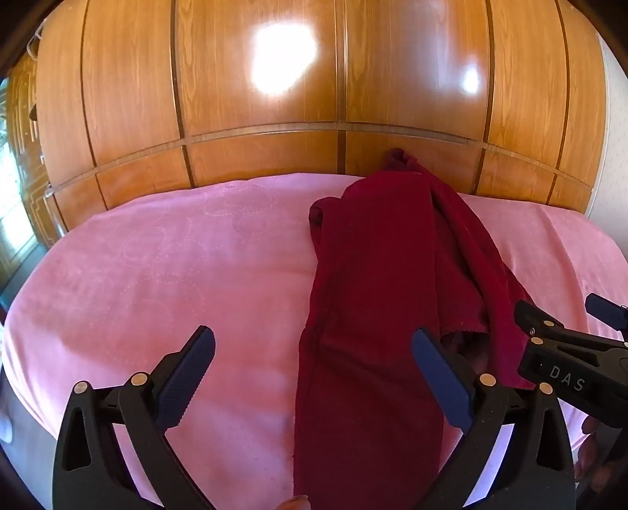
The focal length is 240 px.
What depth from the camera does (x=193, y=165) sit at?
20.43 inches

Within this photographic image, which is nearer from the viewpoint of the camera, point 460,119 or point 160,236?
point 160,236

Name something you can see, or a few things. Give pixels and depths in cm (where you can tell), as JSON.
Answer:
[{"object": "dark red garment", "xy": [373, 283]}, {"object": "pink bedspread", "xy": [157, 267], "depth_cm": 28.7}, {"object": "glossy wooden wardrobe", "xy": [275, 98], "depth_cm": 43.2}]

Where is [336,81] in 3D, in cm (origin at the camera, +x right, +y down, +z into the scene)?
(4.5, -37.4, 40.8)

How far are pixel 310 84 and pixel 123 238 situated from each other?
47.7 centimetres

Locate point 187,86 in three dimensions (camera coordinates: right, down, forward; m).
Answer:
(-0.291, -0.391, 0.388)

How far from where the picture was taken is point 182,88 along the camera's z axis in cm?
38.7

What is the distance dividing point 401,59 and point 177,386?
2.009 feet

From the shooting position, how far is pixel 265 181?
19.77 inches

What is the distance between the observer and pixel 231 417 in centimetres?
16.0

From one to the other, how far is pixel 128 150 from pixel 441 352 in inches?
29.67

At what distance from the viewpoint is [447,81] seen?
1.261 feet

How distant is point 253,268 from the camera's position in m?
0.29

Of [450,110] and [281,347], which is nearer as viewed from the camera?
[281,347]

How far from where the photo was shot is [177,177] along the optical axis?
0.54 metres

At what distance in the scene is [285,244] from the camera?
32.8cm

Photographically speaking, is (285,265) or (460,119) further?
(460,119)

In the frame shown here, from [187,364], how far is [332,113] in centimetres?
52.7
